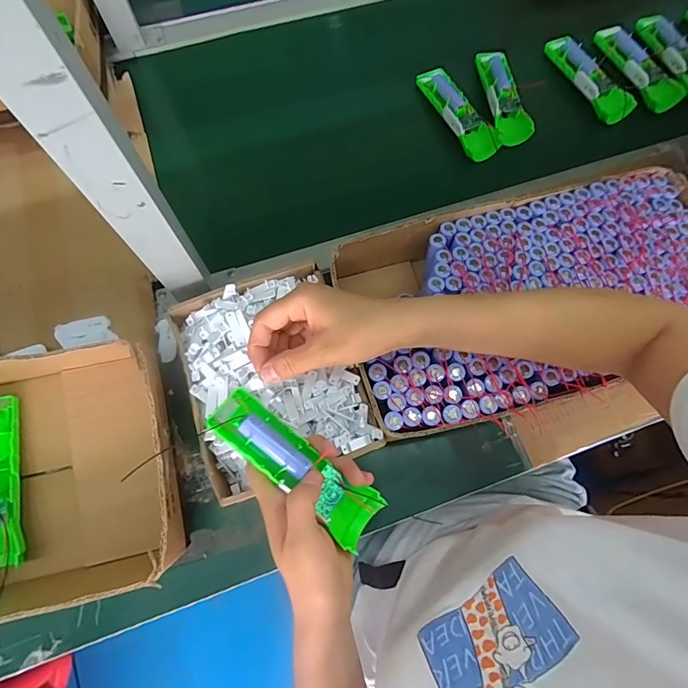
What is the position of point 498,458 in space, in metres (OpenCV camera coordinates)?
(0.174, 0.129, 0.471)

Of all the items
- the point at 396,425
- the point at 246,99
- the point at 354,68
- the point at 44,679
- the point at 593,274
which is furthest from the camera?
the point at 44,679

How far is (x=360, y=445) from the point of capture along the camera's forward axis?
1.319 ft

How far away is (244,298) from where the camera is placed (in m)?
0.437

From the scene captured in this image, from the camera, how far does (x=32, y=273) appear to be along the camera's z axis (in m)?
0.515

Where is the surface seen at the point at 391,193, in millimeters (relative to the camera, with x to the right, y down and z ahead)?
(80, -255, 704)

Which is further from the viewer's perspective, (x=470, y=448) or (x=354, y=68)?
(x=354, y=68)

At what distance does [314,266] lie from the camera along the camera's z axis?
1.475 ft

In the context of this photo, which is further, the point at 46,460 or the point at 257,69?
the point at 257,69

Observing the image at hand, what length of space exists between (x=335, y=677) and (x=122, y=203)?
0.388 metres

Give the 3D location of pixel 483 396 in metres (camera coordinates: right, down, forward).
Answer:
(0.137, 0.052, 0.408)

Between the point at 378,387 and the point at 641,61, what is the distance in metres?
0.591

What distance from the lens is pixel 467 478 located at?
47.4 cm

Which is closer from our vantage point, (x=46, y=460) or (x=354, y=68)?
(x=46, y=460)

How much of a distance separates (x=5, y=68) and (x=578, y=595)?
16.32 inches

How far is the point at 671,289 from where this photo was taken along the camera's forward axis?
0.443 meters

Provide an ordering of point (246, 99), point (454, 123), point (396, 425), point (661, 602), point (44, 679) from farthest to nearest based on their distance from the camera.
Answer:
point (44, 679) > point (246, 99) > point (454, 123) > point (396, 425) > point (661, 602)

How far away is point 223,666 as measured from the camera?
3.416ft

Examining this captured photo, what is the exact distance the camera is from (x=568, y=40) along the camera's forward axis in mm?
590

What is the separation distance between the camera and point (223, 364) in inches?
16.62

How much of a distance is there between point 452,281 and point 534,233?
0.111 metres

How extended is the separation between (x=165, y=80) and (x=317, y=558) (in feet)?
2.485

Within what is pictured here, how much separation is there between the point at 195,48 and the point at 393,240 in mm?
513
